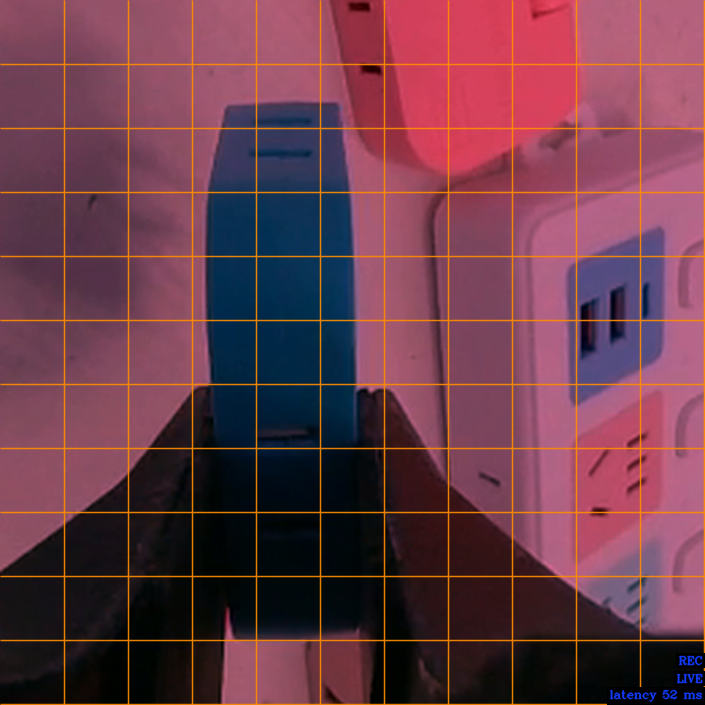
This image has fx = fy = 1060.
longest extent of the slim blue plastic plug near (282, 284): 6.5 centimetres
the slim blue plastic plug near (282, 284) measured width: 1.6 centimetres
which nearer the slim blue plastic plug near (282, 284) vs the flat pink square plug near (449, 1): the slim blue plastic plug
